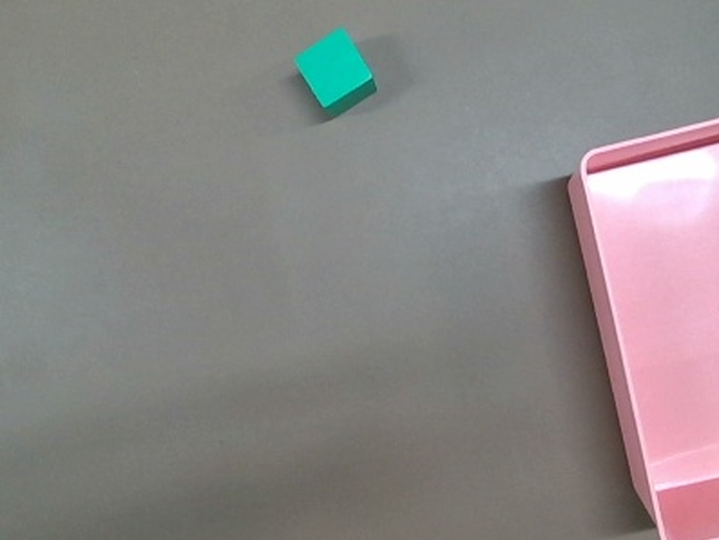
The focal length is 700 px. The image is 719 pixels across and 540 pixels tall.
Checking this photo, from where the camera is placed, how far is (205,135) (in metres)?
0.654

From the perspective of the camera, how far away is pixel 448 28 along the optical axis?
628 mm

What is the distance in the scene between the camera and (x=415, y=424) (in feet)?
2.113

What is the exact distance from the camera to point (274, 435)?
2.158 ft

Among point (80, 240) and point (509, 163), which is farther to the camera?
point (80, 240)

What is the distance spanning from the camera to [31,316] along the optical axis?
2.222ft

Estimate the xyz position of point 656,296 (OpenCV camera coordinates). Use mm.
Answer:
(267, 23, 615)

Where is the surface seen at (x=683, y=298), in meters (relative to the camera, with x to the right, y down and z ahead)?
(0.291, 0.025, 0.613)

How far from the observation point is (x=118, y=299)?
26.31 inches

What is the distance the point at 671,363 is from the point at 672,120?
0.216m

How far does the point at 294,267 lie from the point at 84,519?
1.063ft

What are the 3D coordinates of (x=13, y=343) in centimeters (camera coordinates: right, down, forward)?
(-33.0, 7.1, 68.0)

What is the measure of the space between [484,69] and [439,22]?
0.188 feet

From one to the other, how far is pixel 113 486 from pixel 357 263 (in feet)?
1.055

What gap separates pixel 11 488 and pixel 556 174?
1.967 ft

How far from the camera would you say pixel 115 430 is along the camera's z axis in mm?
673

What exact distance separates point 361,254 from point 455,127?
0.141 metres

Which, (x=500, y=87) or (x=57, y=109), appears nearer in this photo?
(x=500, y=87)

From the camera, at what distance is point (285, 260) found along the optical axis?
2.136ft

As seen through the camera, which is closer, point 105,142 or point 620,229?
point 620,229

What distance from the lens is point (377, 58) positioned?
0.636 m
